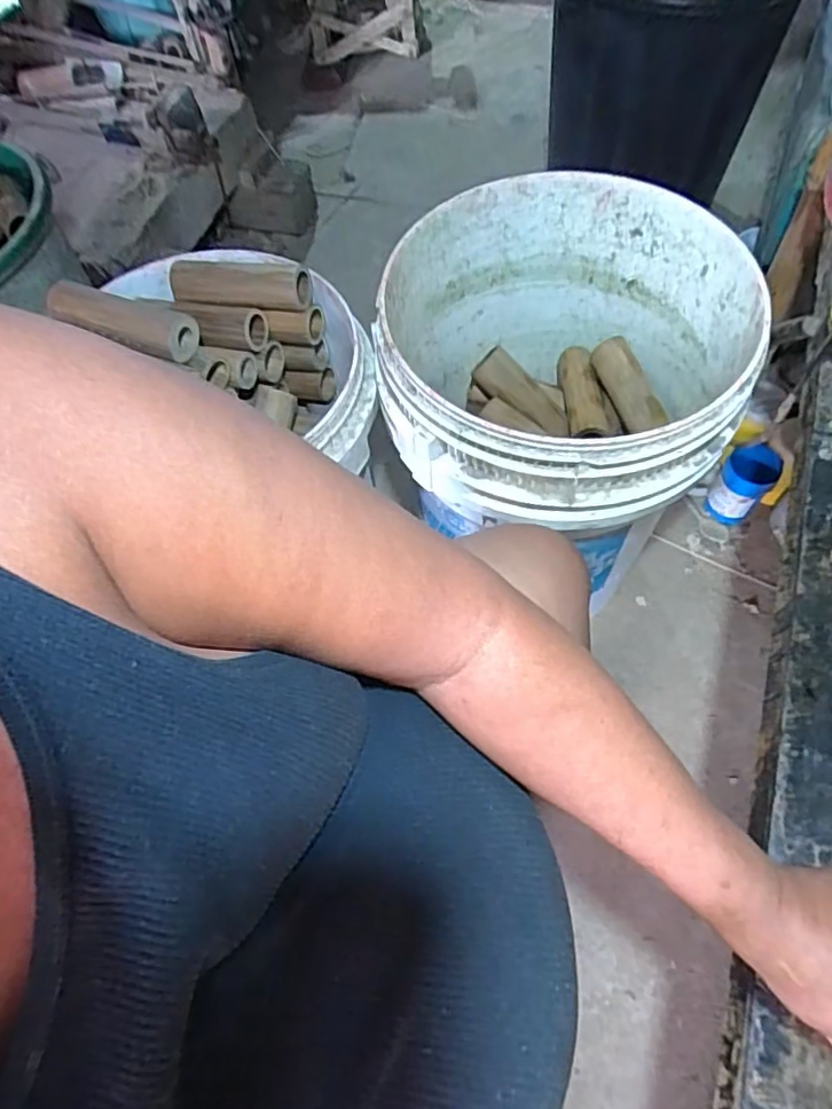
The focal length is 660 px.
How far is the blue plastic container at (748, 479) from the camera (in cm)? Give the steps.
Endpoints: (772, 448), (709, 517)
True span ≈ 16.4 cm
Span in the image = √((772 - 709)² + (517 - 448)²) = 93 px
Distance = focal length · true span / span in the image = 660 · 16.4 / 93 = 116.4 cm
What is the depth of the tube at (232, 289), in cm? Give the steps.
Endpoints: (169, 280), (313, 288)
True span ≈ 18.4 cm
Span in the image = √((313 - 169)² + (288 - 280)²) = 144 px
Distance = focal length · true span / span in the image = 660 · 18.4 / 144 = 84.3 cm
